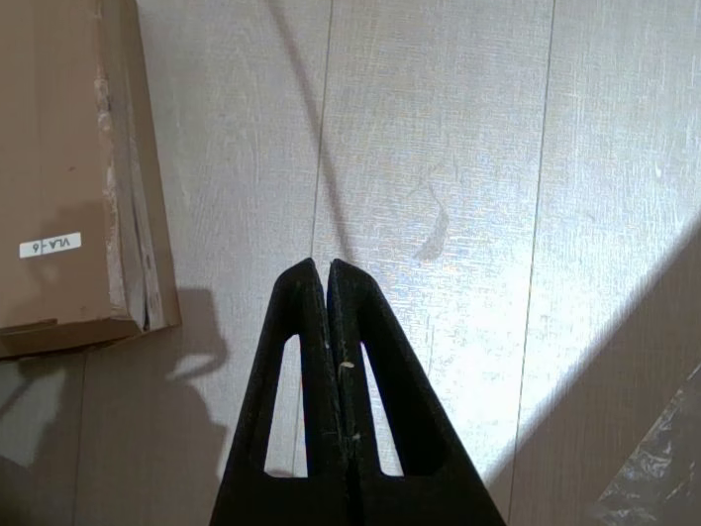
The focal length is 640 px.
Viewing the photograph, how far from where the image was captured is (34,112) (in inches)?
17.47

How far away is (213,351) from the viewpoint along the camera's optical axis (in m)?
0.619

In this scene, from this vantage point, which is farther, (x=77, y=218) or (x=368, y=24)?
(x=368, y=24)

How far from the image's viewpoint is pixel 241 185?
24.70 inches

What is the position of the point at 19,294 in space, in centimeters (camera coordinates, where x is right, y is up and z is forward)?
(-22.2, -2.1, 40.7)

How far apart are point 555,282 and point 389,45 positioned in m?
0.282

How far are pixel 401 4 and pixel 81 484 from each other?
56.3cm

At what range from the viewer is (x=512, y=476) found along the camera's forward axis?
25.91 inches

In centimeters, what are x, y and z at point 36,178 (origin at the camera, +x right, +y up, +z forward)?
(-22.0, 5.9, 43.0)

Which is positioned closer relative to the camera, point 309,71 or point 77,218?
point 77,218

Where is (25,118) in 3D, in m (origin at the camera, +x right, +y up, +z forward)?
(-0.233, 0.104, 0.442)

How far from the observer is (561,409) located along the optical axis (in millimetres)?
661

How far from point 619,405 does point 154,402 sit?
46.1 cm

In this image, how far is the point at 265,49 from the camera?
0.631 meters

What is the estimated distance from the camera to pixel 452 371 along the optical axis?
2.126ft

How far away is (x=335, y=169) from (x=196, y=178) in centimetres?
13.6

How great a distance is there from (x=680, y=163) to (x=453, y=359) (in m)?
0.286

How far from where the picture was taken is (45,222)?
421 millimetres

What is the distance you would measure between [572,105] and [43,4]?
0.480 metres

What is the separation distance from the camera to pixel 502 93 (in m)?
0.650

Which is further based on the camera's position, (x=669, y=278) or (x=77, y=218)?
(x=669, y=278)
